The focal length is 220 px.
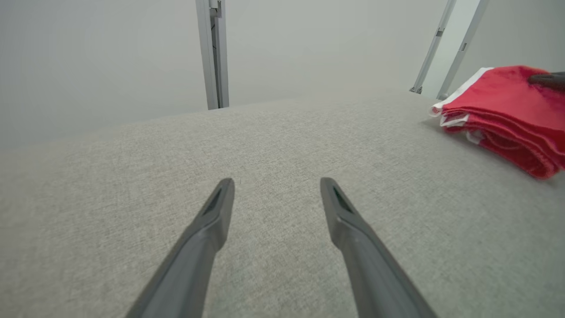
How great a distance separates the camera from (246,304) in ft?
0.341

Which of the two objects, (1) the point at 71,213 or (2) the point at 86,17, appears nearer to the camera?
(1) the point at 71,213

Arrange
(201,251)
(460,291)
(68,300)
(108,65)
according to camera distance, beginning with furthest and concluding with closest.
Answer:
1. (108,65)
2. (460,291)
3. (68,300)
4. (201,251)

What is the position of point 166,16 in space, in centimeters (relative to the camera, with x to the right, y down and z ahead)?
(-23.7, -28.6, 43.7)

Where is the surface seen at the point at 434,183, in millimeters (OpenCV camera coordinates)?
(147, 28, 207)

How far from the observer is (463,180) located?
0.220 meters

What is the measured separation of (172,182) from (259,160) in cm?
7.4

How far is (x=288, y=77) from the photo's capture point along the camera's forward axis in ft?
2.274

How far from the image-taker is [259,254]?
0.125 m

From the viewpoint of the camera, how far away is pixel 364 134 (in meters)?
0.283

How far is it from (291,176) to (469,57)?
1106 mm

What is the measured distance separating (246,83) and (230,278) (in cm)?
58.5

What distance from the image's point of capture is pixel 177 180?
0.559ft

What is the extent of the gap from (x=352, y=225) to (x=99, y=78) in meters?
0.555

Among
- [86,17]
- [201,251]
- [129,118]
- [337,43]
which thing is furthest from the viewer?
[337,43]

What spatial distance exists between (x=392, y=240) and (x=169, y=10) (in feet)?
1.804

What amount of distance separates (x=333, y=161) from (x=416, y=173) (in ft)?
0.282

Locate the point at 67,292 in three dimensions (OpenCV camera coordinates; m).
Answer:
(-0.104, 0.066, 0.099)

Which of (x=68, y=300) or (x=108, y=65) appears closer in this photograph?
(x=68, y=300)

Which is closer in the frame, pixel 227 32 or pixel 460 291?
pixel 460 291

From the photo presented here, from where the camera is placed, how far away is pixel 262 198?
162mm

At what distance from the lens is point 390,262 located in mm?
62

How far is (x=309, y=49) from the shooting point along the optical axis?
26.65 inches
